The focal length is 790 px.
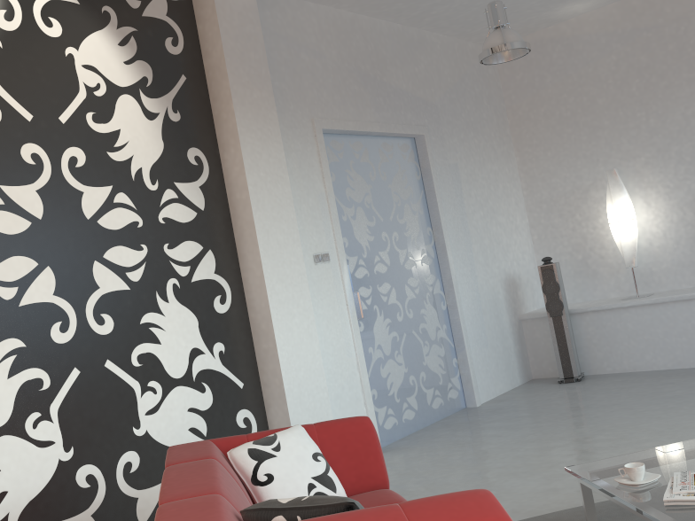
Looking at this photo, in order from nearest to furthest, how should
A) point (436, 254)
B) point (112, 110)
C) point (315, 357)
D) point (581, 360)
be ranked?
1. point (112, 110)
2. point (315, 357)
3. point (436, 254)
4. point (581, 360)

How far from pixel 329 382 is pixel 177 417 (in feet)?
4.43

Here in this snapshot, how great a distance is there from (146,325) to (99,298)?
33cm

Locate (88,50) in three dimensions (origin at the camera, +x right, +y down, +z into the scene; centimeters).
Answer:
(-148, -119, 443)

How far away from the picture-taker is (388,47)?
22.5 feet

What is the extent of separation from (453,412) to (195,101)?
11.7ft

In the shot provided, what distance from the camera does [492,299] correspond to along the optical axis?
7.56 metres

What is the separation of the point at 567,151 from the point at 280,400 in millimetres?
4591

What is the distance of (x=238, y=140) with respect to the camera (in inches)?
196

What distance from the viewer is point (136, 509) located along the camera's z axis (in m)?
4.21

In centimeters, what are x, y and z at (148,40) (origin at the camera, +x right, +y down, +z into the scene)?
(-122, -135, 478)

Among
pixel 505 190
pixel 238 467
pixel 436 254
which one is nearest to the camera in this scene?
pixel 238 467

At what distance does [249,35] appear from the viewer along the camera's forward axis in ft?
17.1

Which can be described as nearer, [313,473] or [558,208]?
[313,473]

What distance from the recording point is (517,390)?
746 cm

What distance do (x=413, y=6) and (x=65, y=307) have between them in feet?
13.4

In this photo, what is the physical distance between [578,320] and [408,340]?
6.57 ft

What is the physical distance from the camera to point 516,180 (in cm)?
838

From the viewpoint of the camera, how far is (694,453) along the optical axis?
3.45m

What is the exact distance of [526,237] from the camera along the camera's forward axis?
27.4 ft

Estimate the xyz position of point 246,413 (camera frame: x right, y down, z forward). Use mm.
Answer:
(-629, 954, 4924)

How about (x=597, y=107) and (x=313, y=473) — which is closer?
(x=313, y=473)

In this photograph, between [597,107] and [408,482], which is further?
[597,107]
